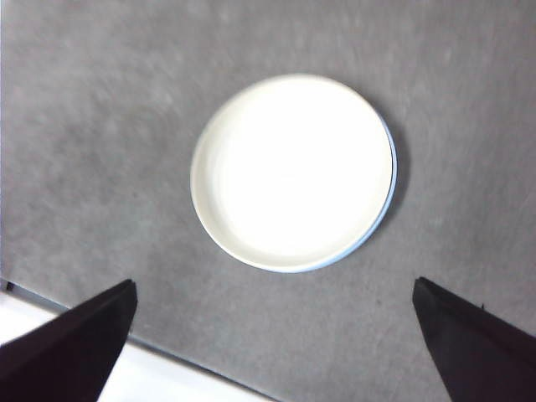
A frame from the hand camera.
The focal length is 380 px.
Side to side, the width of the white plate is about 204 mm.
